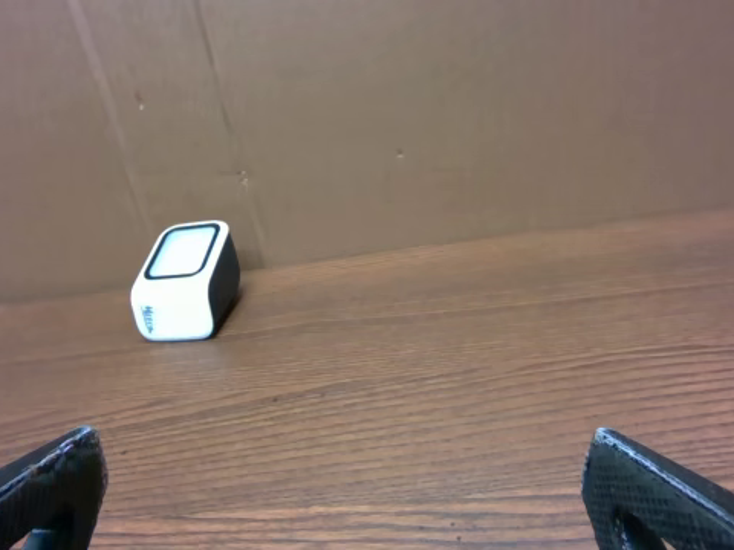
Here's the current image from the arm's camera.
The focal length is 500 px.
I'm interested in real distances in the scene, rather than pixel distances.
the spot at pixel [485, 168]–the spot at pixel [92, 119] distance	48.8 cm
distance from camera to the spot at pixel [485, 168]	61.0 cm
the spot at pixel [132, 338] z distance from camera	53.9 cm
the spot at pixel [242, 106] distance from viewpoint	58.3 cm
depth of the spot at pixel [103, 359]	50.7 cm
